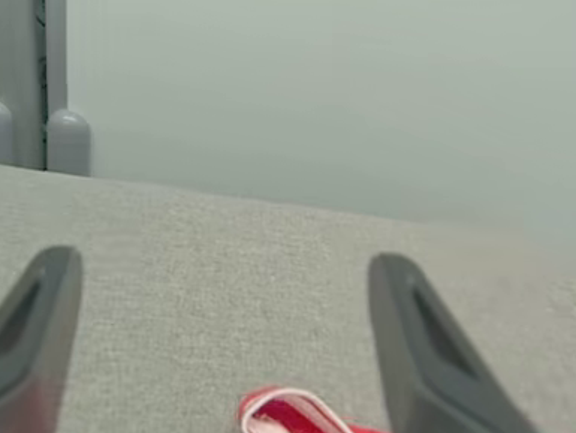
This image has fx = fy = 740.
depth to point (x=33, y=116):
66.1 cm
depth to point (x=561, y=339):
35.4 cm
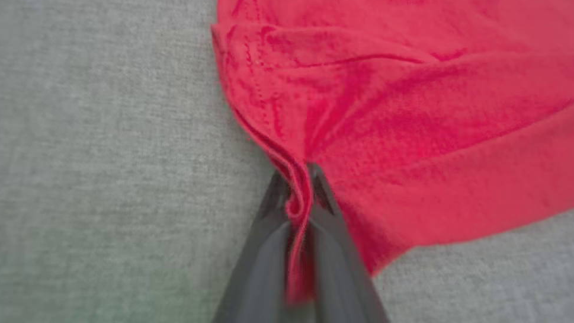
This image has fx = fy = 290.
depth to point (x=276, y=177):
9.1 cm
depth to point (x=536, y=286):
9.2 cm
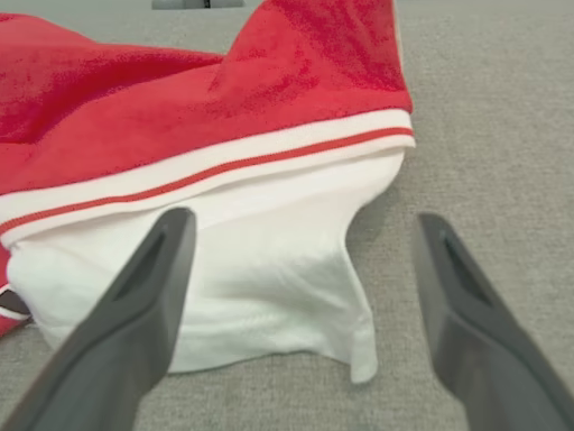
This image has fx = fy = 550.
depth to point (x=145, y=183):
19.9 cm
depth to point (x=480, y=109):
26.6 cm
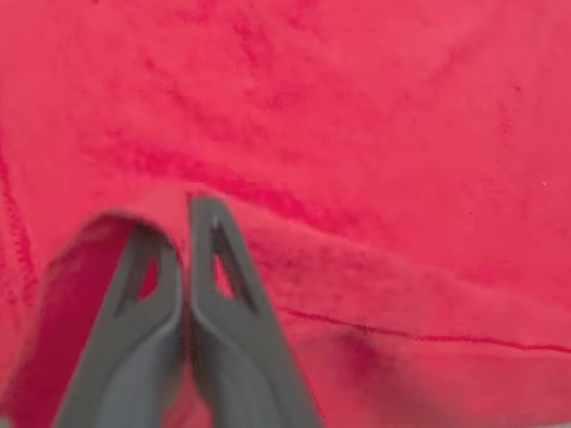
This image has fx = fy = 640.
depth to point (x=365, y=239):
20.1 cm
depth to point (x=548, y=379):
18.7 cm
